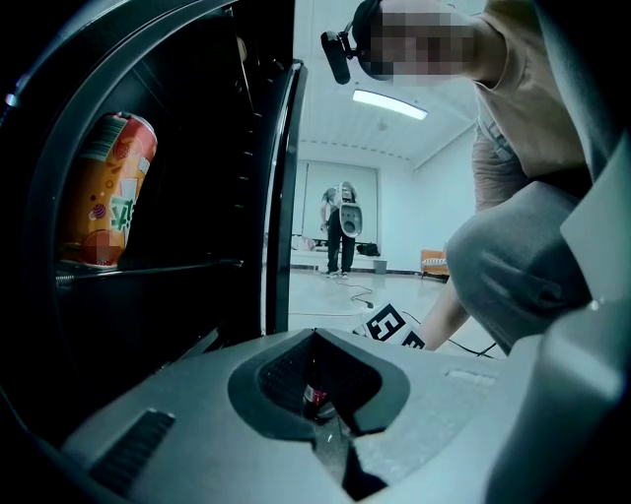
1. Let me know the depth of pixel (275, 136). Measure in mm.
Approximately 344 mm
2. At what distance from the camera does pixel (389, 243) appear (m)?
Approximately 3.573 m
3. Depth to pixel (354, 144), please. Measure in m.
Approximately 3.275 m
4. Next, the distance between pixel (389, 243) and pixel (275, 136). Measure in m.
Approximately 3.797 m
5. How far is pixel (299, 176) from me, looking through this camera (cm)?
Approximately 360.1 cm
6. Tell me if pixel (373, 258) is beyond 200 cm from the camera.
Yep
